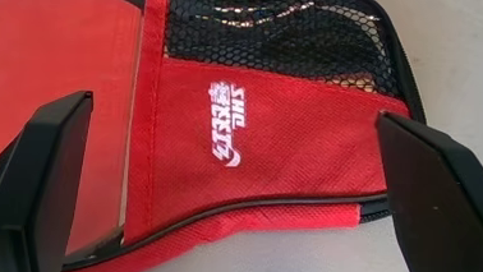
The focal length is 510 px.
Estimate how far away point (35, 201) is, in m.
0.084
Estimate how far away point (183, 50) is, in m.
0.239
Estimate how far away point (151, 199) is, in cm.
20.1
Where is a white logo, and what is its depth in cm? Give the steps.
Location: (225, 124)
Endpoints: (211, 125), (245, 123)
Size in pixels = √((245 − 211)² + (125 − 123)²) = 34 px
True size ≈ 1.4 cm
Distance from the camera = focal length × true size ÷ size in pixels = 510 × 1.4 ÷ 34 = 21.0 cm
